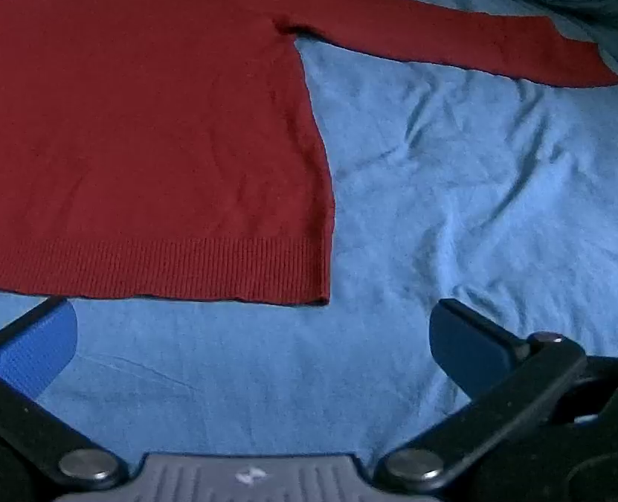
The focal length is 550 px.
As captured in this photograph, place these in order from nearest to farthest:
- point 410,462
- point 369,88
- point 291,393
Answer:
point 410,462
point 291,393
point 369,88

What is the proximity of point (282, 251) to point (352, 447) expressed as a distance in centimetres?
15.6

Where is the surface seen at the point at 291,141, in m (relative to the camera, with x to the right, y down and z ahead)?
(-0.015, -0.097, 0.488)

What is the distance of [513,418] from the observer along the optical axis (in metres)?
0.073

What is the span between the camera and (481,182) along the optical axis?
472 millimetres

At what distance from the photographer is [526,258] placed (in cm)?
41.3

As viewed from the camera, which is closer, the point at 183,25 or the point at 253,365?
the point at 253,365

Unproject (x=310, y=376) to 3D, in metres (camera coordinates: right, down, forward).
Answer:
(0.002, 0.077, 0.337)

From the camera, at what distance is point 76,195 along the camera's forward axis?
1.373ft

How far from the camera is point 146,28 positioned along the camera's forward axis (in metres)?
0.613

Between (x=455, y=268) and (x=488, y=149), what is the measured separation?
16.1 centimetres

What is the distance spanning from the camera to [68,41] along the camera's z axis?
58.6 centimetres

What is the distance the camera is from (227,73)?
55.4 cm

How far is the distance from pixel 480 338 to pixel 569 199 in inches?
16.33

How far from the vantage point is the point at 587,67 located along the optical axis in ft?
2.042

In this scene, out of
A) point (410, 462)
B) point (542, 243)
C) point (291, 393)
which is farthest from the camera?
point (542, 243)

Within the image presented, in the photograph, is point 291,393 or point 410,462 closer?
point 410,462

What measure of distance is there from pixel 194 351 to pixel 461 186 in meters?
0.267

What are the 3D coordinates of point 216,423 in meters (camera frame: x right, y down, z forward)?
(-0.051, 0.100, 0.308)

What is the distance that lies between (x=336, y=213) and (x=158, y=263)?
143mm

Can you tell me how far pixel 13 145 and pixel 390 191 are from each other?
0.341 m

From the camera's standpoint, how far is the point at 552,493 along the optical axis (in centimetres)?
5.5
